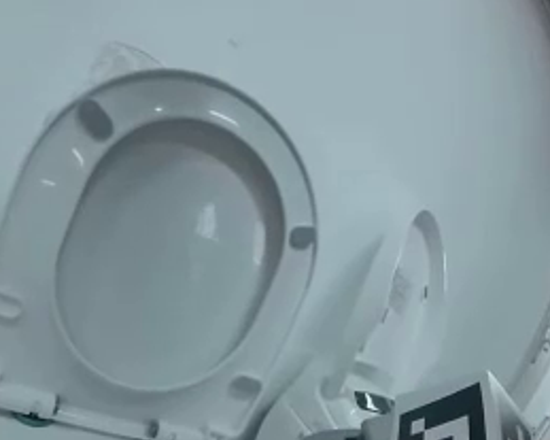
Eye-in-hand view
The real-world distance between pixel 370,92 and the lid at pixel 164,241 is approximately 765 mm.
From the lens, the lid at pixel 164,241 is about 328 mm away.
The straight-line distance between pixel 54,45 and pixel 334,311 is 886 mm.
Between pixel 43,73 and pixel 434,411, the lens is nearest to pixel 434,411.
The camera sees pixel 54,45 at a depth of 481 mm.
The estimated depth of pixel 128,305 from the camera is 304 mm.
